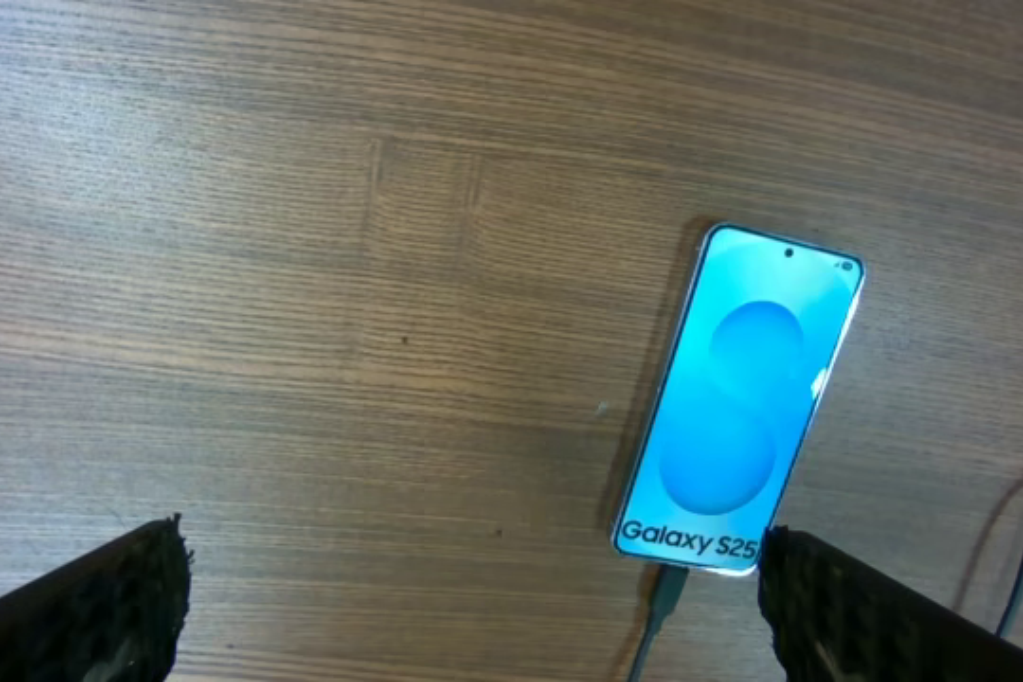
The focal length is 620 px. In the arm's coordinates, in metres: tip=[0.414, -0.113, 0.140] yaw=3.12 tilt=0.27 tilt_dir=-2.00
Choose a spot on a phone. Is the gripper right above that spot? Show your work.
Phone: at (773, 296)
Going straight down, the gripper lands at: (441, 349)
Offset right in the image ≈ 0.132 m
Offset up in the image ≈ 0.022 m
Image right, in the arm's axes = (cos(yaw), sin(yaw)) = (cos(3.12), sin(3.12)) = (-1.000, 0.022)
Image up, in the arm's axes = (-sin(yaw), cos(yaw)) = (-0.022, -1.000)
Move = offset right · image right + offset up · image up = 0.132 · (-1.000, 0.022) + 0.022 · (-0.022, -1.000) = (-0.132, -0.019) m
Target = tip + move = (0.414, -0.113) + (-0.132, -0.019) = (0.282, -0.132) m
Distance to move = √((-0.132)² + (-0.019)²) = 0.133 m
Lined up (within 0.02 m)? 0.133 ≥ 0.02, so no
